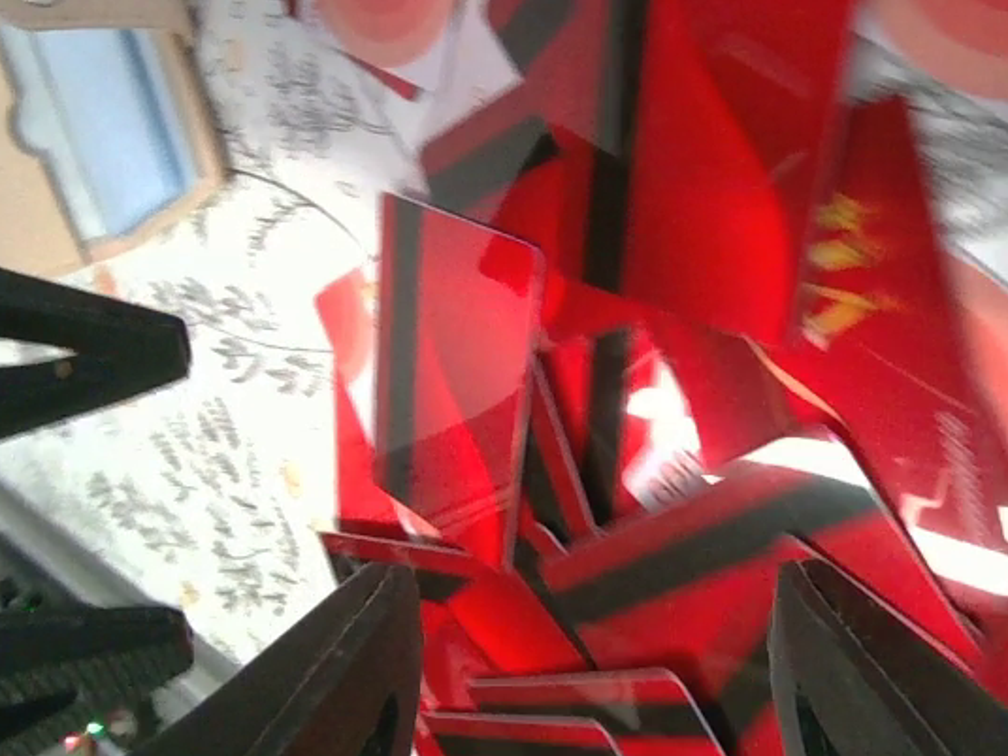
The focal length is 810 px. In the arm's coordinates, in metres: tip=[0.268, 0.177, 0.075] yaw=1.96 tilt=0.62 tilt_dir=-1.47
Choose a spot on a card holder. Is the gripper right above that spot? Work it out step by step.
Card holder: at (14, 102)
Going straight down, the gripper lands at: (812, 421)
Offset right in the image ~ -0.297 m
Offset up in the image ~ 0.059 m
Image right, in the arm's axes = (cos(yaw), sin(yaw)) = (cos(1.96), sin(1.96)) = (-0.379, 0.925)
Image up, in the arm's axes = (-sin(yaw), cos(yaw)) = (-0.925, -0.379)
Move = offset right * image right + offset up * image up = -0.297 * (-0.379, 0.925) + 0.059 * (-0.925, -0.379) = (0.058, -0.297) m
Target = tip + move = (0.268, 0.177) + (0.058, -0.297) = (0.326, -0.120) m
Length of the move = sqrt(0.058**2 + (-0.297)**2) = 0.303 m
Lined up (within 0.02 m)? 0.303 >= 0.02, so no
